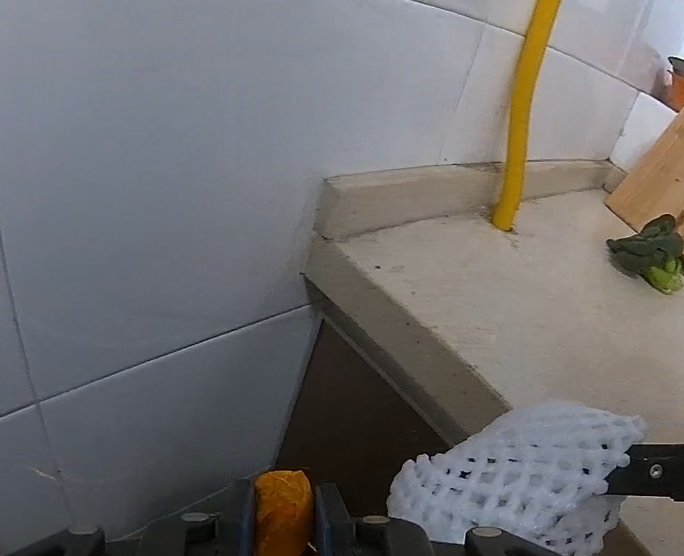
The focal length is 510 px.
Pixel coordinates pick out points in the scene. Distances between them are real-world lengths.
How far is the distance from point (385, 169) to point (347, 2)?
14.0 cm

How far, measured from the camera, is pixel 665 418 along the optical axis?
0.989ft

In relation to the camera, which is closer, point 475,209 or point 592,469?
point 592,469

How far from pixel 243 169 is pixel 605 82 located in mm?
493

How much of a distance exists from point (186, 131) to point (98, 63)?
6.3 cm

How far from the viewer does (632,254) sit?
1.485ft

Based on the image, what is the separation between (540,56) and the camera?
0.382 m

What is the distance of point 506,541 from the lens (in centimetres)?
8.7

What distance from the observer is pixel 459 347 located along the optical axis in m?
0.295

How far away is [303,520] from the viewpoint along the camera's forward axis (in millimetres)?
126

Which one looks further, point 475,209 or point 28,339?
point 475,209

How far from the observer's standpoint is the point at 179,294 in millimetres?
308

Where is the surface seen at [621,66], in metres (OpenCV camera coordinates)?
(0.355, -0.283, 0.543)

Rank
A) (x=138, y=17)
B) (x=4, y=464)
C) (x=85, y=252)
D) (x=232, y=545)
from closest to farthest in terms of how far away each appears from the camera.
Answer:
1. (x=232, y=545)
2. (x=138, y=17)
3. (x=85, y=252)
4. (x=4, y=464)

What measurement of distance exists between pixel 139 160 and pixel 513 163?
0.314m

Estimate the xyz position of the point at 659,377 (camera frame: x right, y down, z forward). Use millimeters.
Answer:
(251, 64, 341)

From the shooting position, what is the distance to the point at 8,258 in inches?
8.32

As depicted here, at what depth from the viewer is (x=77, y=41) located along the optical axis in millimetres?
179

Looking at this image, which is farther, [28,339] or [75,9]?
[28,339]

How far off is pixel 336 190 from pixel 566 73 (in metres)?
0.314

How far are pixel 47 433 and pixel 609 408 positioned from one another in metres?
0.371

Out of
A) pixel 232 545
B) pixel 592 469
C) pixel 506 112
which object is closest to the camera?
pixel 232 545

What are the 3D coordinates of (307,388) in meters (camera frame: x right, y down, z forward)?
(-0.031, 0.099, 0.452)
